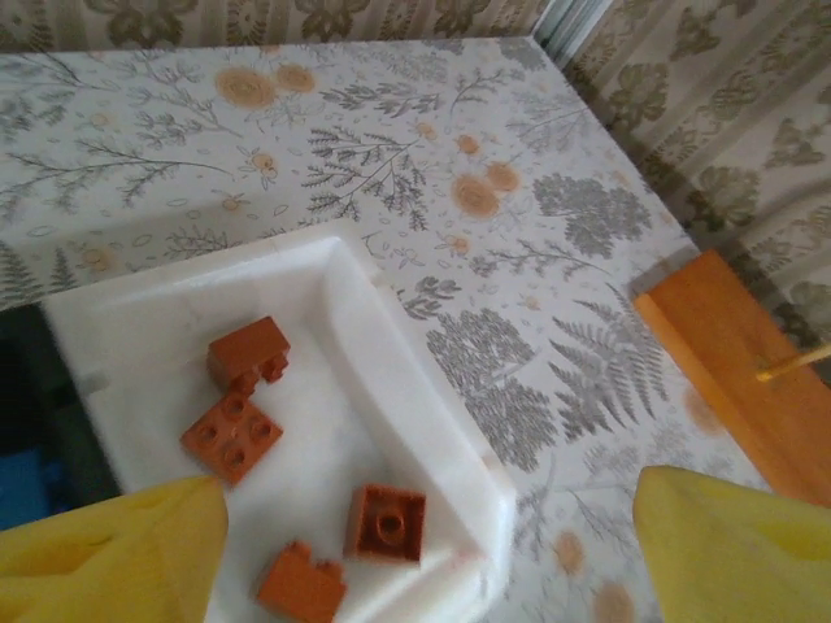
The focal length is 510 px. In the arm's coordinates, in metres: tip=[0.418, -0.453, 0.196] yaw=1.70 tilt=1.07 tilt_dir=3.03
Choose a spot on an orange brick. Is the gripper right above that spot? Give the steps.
Orange brick: pixel (235, 434)
Where the gripper would land: (294, 569)
Error right in the picture ≈ -0.030 m
Error up in the picture ≈ 0.053 m
Picture right, in the arm's axes = (cos(yaw), sin(yaw)) = (cos(1.70), sin(1.70)) = (-0.129, 0.992)
Picture up, in the arm's axes = (-sin(yaw), cos(yaw)) = (-0.992, -0.129)
Move = error right × picture right + error up × picture up = -0.030 × (-0.129, 0.992) + 0.053 × (-0.992, -0.129) = (-0.049, -0.037) m
Target = tip + move = (0.418, -0.453) + (-0.049, -0.037) = (0.369, -0.490) m
Distance to move = √((-0.049)² + (-0.037)²) = 0.061 m
Lined up (within 0.02 m)? 0.061 ≥ 0.02, so no
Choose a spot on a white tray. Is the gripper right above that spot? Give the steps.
White tray: pixel (368, 409)
Where the gripper would land: (294, 569)
Error right in the picture ≈ 0.032 m
Error up in the picture ≈ 0.077 m
Picture right, in the arm's axes = (cos(yaw), sin(yaw)) = (cos(1.70), sin(1.70)) = (-0.129, 0.992)
Picture up, in the arm's axes = (-sin(yaw), cos(yaw)) = (-0.992, -0.129)
Move = error right × picture right + error up × picture up = 0.032 × (-0.129, 0.992) + 0.077 × (-0.992, -0.129) = (-0.081, 0.022) m
Target = tip + move = (0.418, -0.453) + (-0.081, 0.022) = (0.337, -0.431) m
Distance to move = √((-0.081)² + 0.022²) = 0.084 m
Lined up (within 0.02 m)? 0.084 ≥ 0.02, so no
